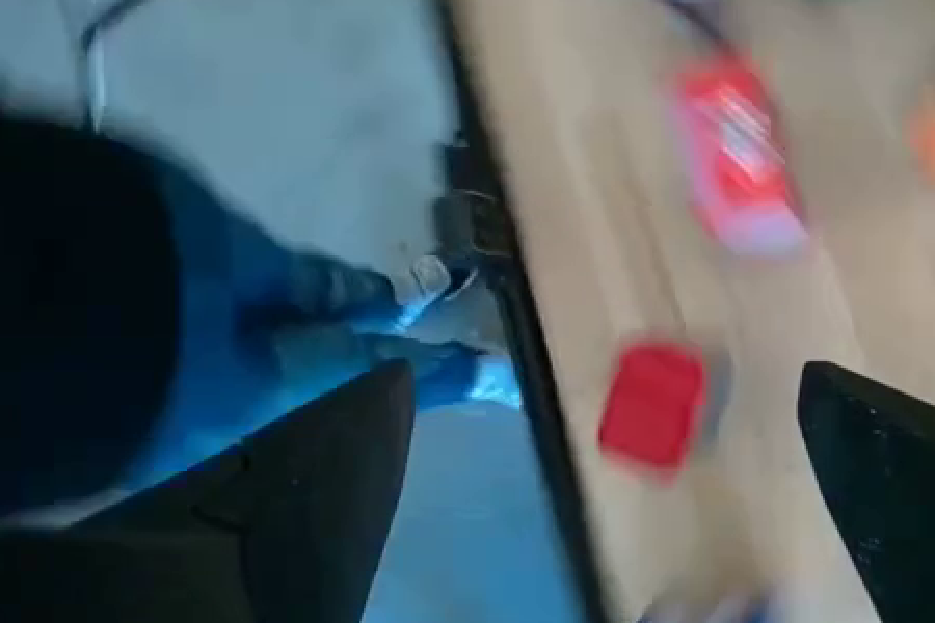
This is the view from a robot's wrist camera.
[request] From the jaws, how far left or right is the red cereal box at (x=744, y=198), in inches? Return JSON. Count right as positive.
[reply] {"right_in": 3}
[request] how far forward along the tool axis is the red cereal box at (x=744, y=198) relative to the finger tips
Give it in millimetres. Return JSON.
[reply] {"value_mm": 187}
